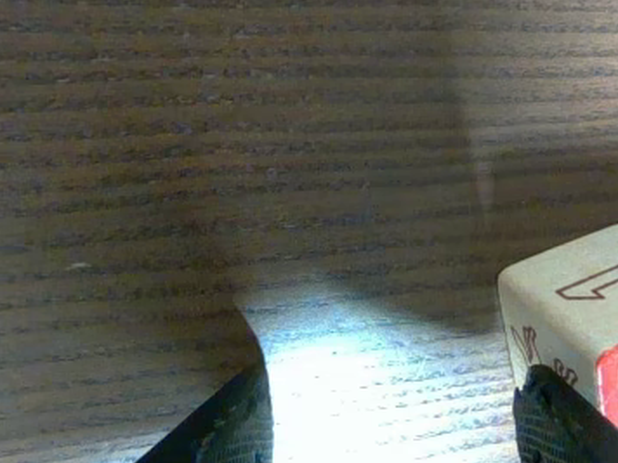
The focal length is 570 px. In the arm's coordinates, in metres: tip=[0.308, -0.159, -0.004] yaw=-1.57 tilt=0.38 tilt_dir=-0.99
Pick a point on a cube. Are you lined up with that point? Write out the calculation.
Cube: pixel (615, 300)
Spot straight below the gripper: (372, 376)
Gap right in the image ≈ 0.032 m
Gap up in the image ≈ 0.020 m
Image right, in the arm's axes = (cos(yaw), sin(yaw)) = (cos(-1.57), sin(-1.57)) = (0.001, -1.000)
Image up, in the arm's axes = (-sin(yaw), cos(yaw)) = (1.000, 0.001)
Move = gap right * image right + gap up * image up = 0.032 * (0.001, -1.000) + 0.020 * (1.000, 0.001) = (0.020, -0.032) m
Goal = tip + move = (0.308, -0.159) + (0.020, -0.032) = (0.328, -0.191) m
Distance to move = sqrt(0.020^2 + (-0.032)^2) = 0.038 m
Lined up (within 0.02 m)? 0.038 >= 0.02, so no
